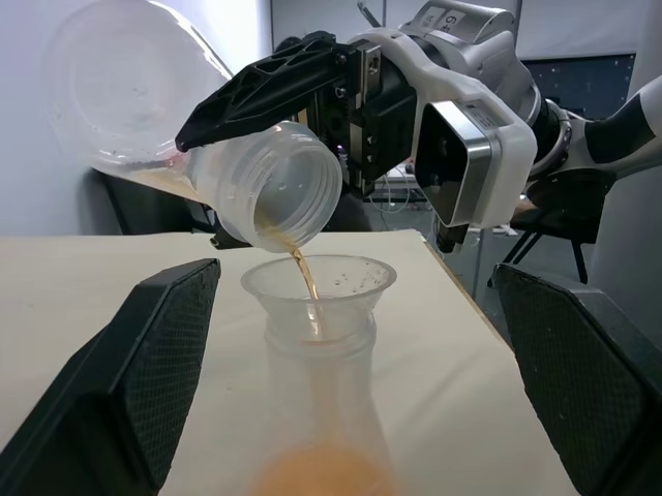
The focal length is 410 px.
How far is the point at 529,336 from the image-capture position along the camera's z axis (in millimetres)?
85

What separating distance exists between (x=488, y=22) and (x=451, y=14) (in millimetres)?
19

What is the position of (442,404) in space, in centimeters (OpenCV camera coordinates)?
(8.0, 11.1, 29.2)

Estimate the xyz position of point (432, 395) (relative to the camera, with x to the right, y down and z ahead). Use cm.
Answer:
(7.5, 10.8, 30.2)

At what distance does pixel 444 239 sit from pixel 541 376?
100 mm

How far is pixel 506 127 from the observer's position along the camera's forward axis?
0.133 meters

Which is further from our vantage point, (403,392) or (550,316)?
(403,392)

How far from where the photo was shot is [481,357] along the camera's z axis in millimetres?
349

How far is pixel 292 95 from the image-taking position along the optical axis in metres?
0.145

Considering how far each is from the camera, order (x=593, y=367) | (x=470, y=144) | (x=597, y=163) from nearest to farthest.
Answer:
(x=593, y=367)
(x=470, y=144)
(x=597, y=163)

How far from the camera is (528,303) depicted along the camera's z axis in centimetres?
8.6

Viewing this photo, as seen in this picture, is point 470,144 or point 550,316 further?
point 470,144

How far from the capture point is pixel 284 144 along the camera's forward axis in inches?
5.81

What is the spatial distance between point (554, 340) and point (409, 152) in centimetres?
11.9

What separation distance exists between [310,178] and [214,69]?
0.210ft

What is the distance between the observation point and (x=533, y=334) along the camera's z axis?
84mm

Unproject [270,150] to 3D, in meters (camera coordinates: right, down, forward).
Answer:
(-0.022, -0.036, 0.147)

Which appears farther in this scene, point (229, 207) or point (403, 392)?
point (403, 392)

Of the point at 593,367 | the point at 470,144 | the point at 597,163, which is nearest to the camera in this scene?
the point at 593,367

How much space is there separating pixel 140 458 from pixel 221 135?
0.333 feet

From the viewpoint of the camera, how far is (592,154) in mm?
289

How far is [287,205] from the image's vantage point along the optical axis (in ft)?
0.551

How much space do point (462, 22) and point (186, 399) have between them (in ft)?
0.652
